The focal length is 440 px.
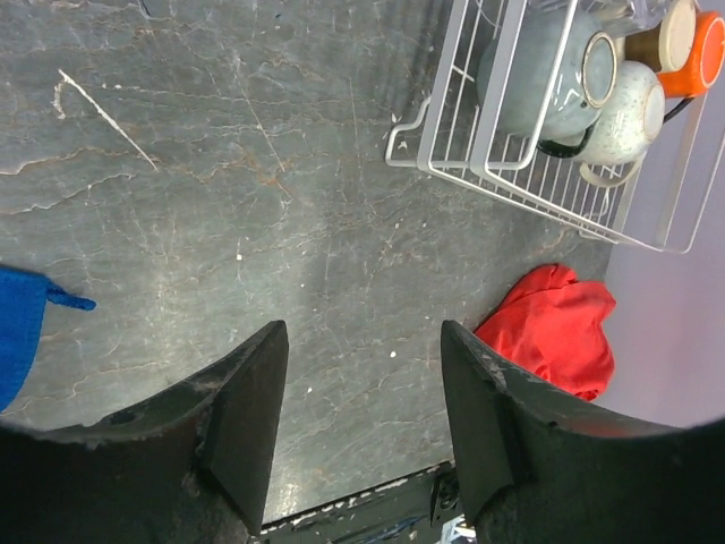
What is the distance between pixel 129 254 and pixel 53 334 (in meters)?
0.06

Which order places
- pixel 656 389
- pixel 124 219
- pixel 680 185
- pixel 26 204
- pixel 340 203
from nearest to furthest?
pixel 26 204 < pixel 124 219 < pixel 340 203 < pixel 680 185 < pixel 656 389

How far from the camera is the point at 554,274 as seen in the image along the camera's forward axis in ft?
1.93

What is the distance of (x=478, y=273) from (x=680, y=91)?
300mm

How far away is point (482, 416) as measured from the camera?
0.10 metres

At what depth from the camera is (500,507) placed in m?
0.09

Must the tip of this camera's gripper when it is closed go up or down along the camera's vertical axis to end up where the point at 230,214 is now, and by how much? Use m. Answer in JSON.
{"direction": "up", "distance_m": 0.059}

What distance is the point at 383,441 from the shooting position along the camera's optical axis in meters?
0.47

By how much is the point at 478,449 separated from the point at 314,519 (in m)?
0.39

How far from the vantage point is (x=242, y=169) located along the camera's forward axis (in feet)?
1.02

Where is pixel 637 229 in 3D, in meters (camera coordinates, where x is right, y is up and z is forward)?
(0.460, 0.072, 0.753)

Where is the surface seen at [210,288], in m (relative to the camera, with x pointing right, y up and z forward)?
(-0.113, -0.012, 0.314)

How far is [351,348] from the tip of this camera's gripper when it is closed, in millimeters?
266

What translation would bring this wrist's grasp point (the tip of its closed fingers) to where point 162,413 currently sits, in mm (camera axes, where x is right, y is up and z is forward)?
(-33, -5, -73)

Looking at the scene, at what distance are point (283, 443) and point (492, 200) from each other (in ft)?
1.09

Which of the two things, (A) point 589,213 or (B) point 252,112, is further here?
(A) point 589,213

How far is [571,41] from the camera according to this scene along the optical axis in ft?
1.03

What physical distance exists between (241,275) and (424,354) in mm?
232

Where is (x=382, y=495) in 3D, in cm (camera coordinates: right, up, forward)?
(1.4, -24.7, 48.3)

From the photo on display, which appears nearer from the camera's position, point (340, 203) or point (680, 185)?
point (340, 203)

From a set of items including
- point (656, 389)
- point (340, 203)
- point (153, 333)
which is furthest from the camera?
point (656, 389)

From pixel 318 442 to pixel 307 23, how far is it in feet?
1.15

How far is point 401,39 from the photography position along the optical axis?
1.222 feet

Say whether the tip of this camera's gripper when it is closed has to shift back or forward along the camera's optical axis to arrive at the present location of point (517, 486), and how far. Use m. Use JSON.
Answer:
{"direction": "back", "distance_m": 0.074}

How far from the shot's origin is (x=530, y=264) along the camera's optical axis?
57.7cm

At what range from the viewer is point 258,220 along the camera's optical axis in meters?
0.33

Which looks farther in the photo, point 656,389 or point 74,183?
point 656,389
